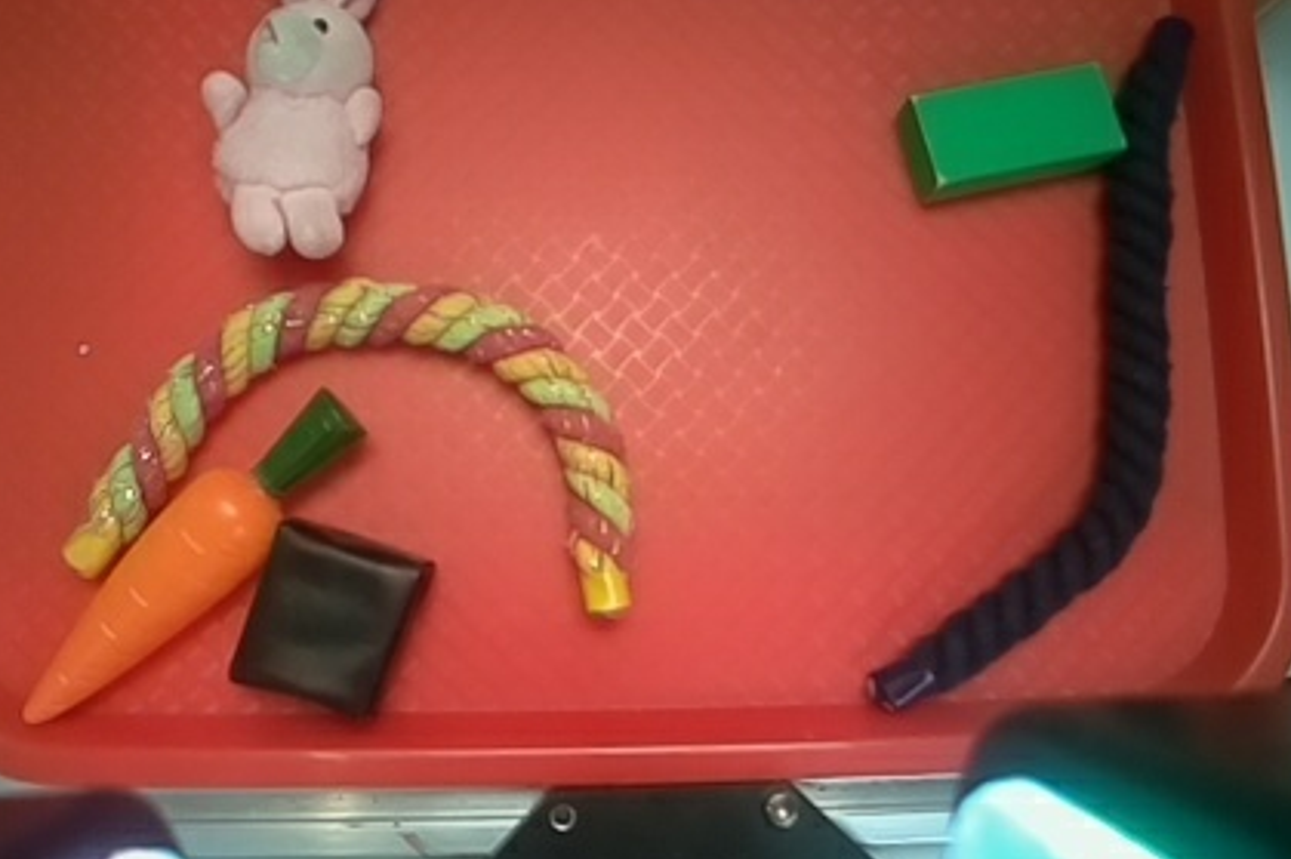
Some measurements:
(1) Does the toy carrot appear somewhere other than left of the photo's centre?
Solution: no
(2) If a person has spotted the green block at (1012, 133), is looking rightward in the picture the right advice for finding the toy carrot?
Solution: no
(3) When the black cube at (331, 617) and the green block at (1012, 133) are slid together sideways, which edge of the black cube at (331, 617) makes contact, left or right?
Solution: right
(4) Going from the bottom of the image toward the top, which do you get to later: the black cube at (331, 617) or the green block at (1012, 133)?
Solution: the green block
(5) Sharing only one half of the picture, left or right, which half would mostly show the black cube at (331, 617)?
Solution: left
